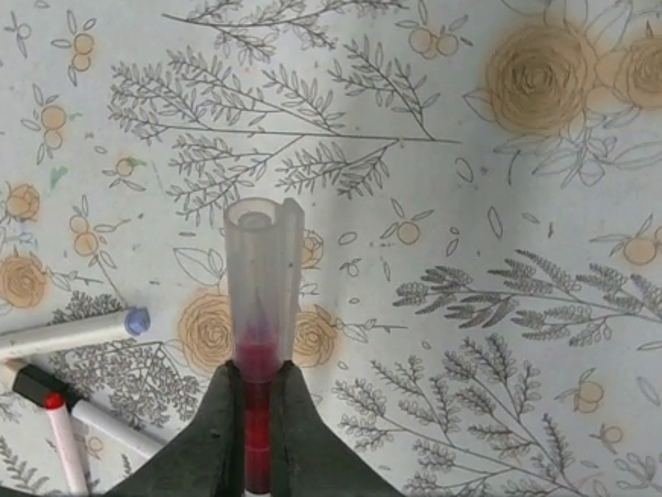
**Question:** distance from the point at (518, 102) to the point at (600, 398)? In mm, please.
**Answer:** 125 mm or so.

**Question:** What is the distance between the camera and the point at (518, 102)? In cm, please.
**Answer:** I'd estimate 27.2 cm.

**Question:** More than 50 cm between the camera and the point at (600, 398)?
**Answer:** No.

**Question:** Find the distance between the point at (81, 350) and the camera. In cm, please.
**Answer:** About 31.3 cm.

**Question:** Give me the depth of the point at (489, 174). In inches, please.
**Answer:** The point at (489, 174) sits about 10.9 in away.

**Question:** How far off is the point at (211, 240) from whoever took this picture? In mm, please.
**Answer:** About 297 mm from the camera.

